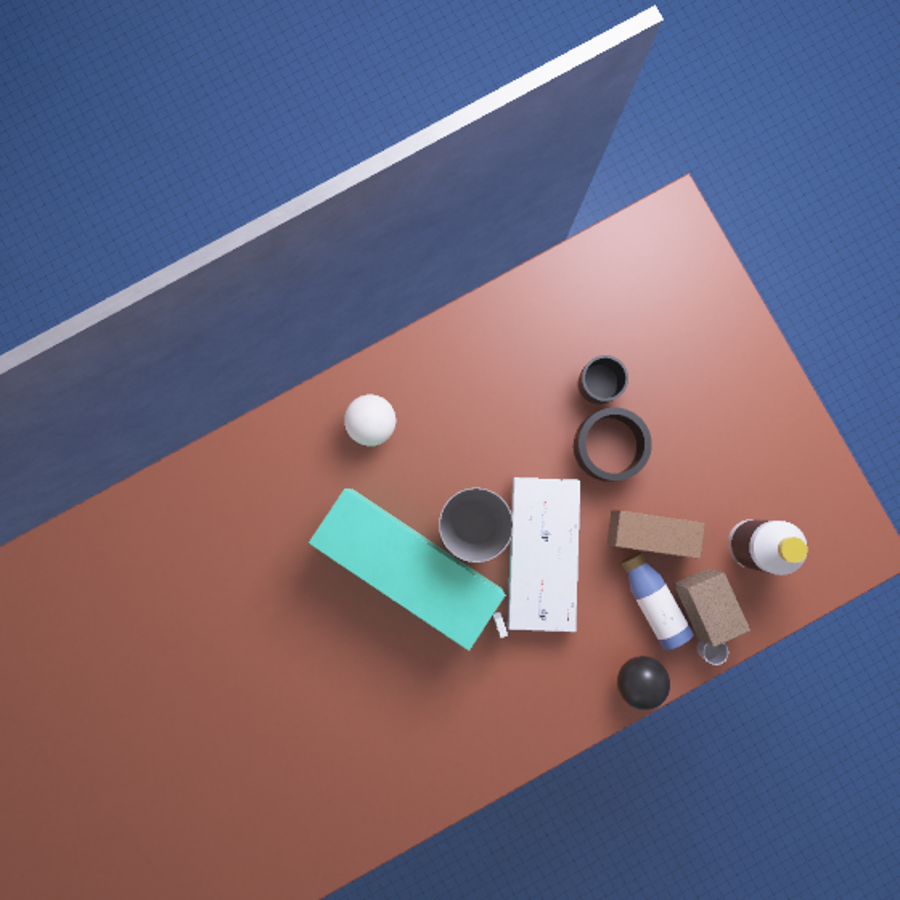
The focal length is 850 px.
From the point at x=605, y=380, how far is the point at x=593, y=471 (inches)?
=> ~5.2 inches
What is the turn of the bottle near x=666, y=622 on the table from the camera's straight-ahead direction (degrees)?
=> ~29°
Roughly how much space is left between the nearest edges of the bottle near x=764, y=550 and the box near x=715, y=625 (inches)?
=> ~1.4 inches
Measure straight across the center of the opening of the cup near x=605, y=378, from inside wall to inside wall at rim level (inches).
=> ~2.1 inches
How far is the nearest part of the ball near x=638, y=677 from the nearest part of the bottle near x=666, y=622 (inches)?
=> ~0.7 inches
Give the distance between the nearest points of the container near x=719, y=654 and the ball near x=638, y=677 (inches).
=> ~2.0 inches
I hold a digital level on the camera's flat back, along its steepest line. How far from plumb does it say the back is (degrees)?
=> ~87°
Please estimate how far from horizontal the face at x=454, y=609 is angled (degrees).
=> ~0°
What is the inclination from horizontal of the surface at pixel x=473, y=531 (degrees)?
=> ~0°
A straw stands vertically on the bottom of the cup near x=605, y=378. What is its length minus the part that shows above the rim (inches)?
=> ~1.8 inches
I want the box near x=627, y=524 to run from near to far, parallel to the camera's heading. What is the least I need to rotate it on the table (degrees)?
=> ~82°
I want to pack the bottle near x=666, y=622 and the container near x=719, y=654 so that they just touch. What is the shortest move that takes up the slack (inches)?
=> ~0.7 inches
